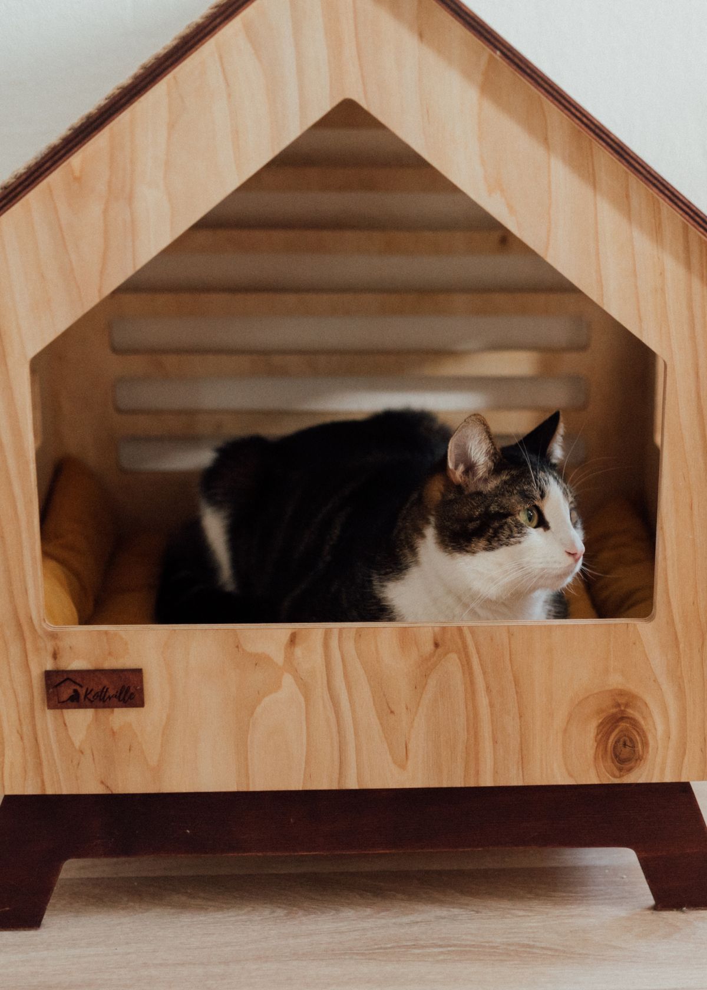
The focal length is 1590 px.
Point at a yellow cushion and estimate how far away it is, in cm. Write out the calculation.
Position in the image: (75, 543)
Edges: (69, 624), (81, 464)
Apparent span = sqrt((81 - 69)^2 + (624 - 464)^2) = 160 px
Real span ≈ 12.3 cm
Distance = focal length * real span / apparent span = 1590 * 12.3 / 160 = 122.2 cm
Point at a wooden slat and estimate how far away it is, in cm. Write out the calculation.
Position in the image: (350, 306)
Edges: (109, 302), (600, 310)
Apparent span = sqrt((600 - 109)^2 + (310 - 302)^2) = 491 px
Real span ≈ 39.5 cm
Distance = focal length * real span / apparent span = 1590 * 39.5 / 491 = 127.9 cm
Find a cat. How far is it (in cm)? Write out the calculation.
Position in the image: (378, 528)
Edges: (170, 544), (574, 511)
Apparent span = sqrt((574 - 170)^2 + (544 - 511)^2) = 405 px
Real span ≈ 28.3 cm
Distance = focal length * real span / apparent span = 1590 * 28.3 / 405 = 111.1 cm
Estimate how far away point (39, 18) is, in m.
1.206
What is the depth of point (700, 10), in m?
1.214
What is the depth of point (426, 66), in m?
0.867
